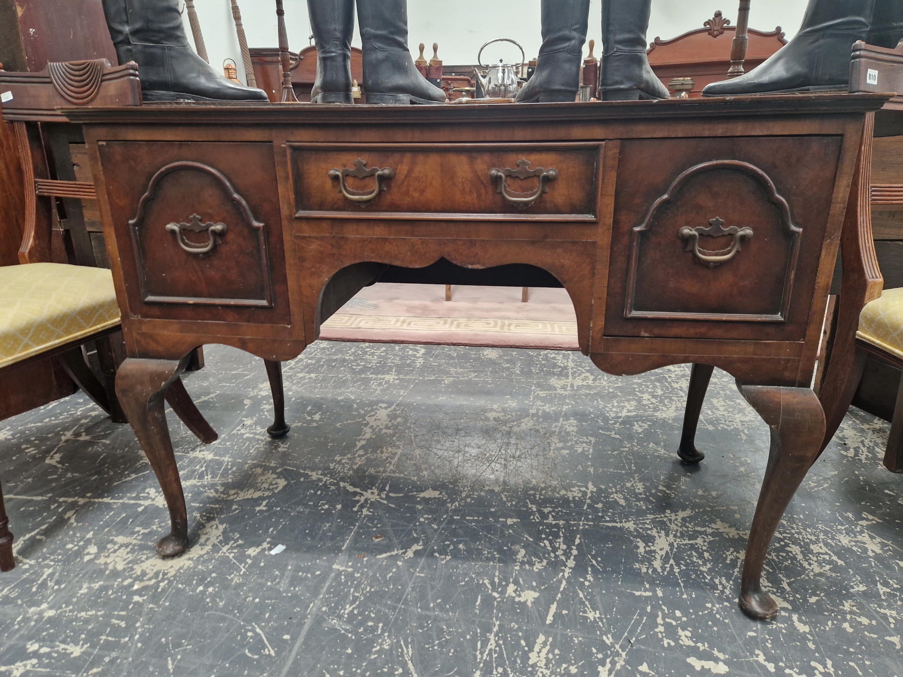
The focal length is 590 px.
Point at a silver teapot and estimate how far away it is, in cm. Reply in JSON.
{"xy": [499, 74], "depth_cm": 177.4}
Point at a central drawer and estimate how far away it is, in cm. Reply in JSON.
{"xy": [447, 180], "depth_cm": 92.8}
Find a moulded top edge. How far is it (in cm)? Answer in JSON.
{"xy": [475, 111], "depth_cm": 87.3}
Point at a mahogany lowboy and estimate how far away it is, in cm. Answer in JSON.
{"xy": [489, 196], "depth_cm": 92.9}
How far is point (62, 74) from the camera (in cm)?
138.2
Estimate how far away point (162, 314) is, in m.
1.062
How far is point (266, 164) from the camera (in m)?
0.951
